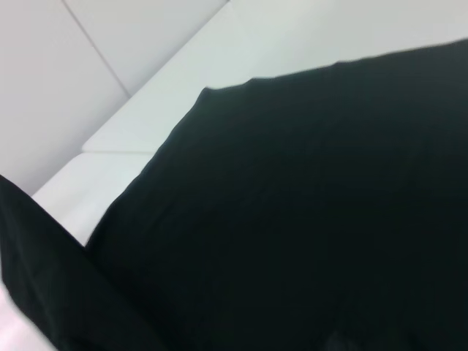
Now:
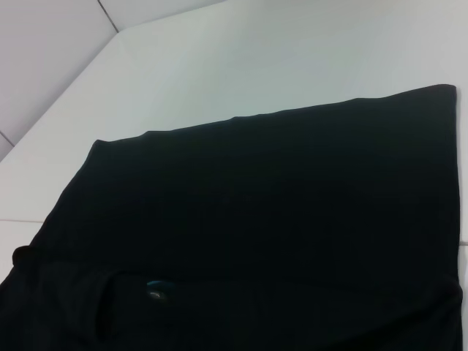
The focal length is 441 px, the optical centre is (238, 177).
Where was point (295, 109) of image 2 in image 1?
[400, 52]
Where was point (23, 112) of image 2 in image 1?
[140, 68]
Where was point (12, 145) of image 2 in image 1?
[129, 96]
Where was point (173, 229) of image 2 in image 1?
[272, 154]
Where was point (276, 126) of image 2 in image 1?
[379, 68]
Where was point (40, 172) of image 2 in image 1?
[154, 115]
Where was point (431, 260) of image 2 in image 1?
out of view
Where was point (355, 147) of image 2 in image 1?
[462, 80]
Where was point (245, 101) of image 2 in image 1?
[348, 49]
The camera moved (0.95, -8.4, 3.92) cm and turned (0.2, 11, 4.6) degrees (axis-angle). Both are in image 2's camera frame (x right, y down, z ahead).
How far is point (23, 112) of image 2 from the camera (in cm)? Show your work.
Same point in image 1: (140, 68)
Lens distortion: small
Corrected for the turn = (140, 68) rotated by (-0.2, -11, -4.6) degrees = (37, 75)
Parallax in y = 75 - 112 = -37 px
Pixels from centre = 75 - 177 = -102 px
Depth = (focal length * move down - pixels from centre * move ahead) / parallax = (441 * (-8.4) - (-102) * 3.92) / (-37) = (-3704.4 - (-399.84)) / (-37) = -3304.56 / (-37) = 89.3 cm
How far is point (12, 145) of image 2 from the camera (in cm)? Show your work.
Same point in image 1: (129, 96)
Lens distortion: small
Corrected for the turn = (129, 96) rotated by (-0.2, -11, -4.6) degrees = (27, 105)
Parallax in y = 105 - 145 = -40 px
Pixels from centre = 105 - 177 = -72 px
Depth = (focal length * move down - pixels from centre * move ahead) / parallax = (441 * (-8.4) - (-72) * 3.92) / (-40) = (-3704.4 - (-282.24)) / (-40) = -3422.16 / (-40) = 85.6 cm
